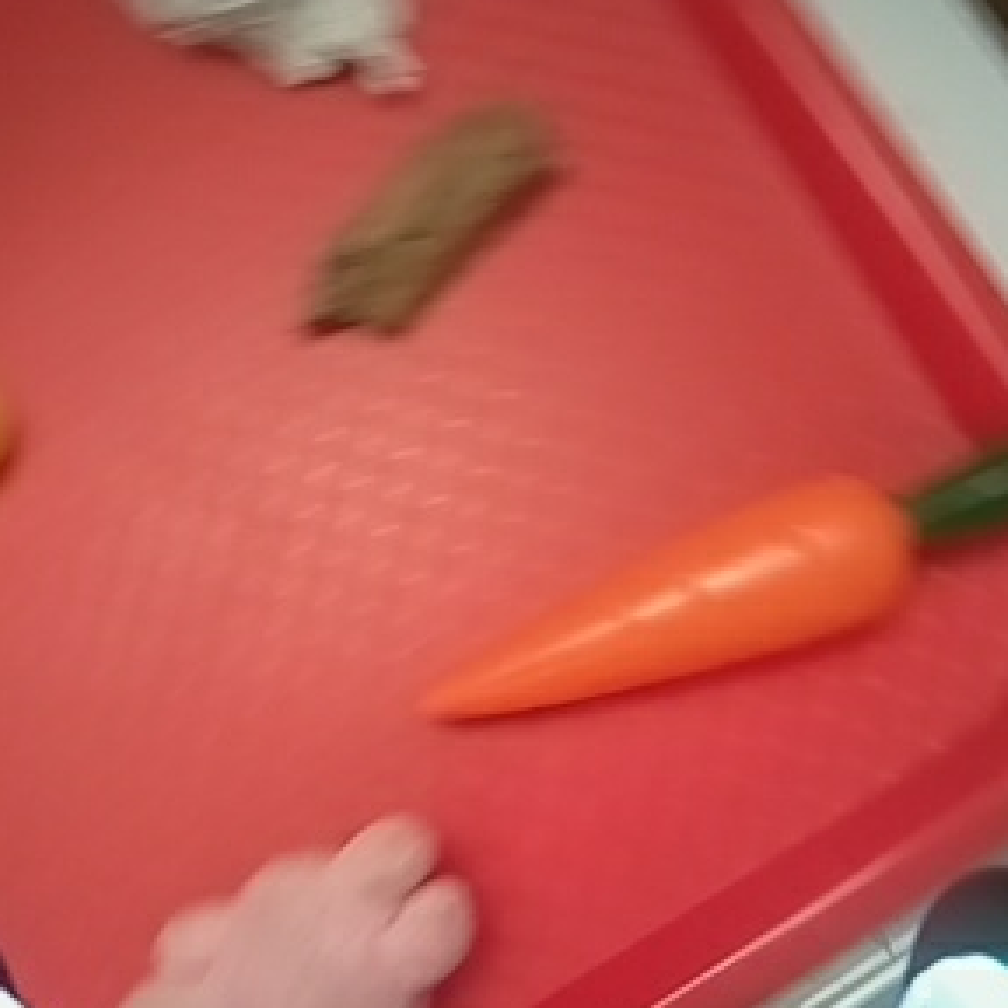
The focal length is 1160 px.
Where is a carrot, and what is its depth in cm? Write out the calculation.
Pixel: (712, 589)
Endpoints: (718, 522), (771, 655)
Span in the image = √((771 - 718)² + (655 - 522)²) = 143 px
Real span ≈ 2.7 cm
Depth = focal length × real span / span in the image = 1160 × 2.7 / 143 = 21.9 cm
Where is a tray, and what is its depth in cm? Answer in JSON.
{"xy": [904, 288], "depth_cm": 23.4}
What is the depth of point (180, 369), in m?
0.247
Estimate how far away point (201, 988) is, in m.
0.206
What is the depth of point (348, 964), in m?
0.203
